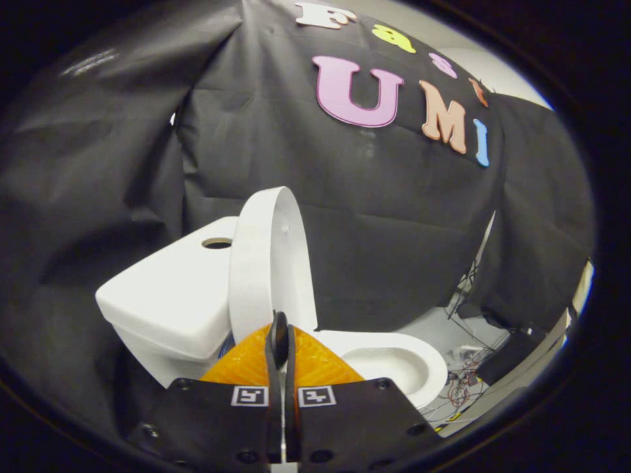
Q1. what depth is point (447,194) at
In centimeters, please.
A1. 72 cm

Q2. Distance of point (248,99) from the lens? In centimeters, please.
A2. 47 cm

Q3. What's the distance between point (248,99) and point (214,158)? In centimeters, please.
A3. 22 cm

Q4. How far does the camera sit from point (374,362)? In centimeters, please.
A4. 43 cm

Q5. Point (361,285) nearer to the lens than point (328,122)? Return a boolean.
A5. false

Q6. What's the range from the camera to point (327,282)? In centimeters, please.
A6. 73 cm

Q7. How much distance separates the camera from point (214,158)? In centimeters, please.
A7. 49 cm

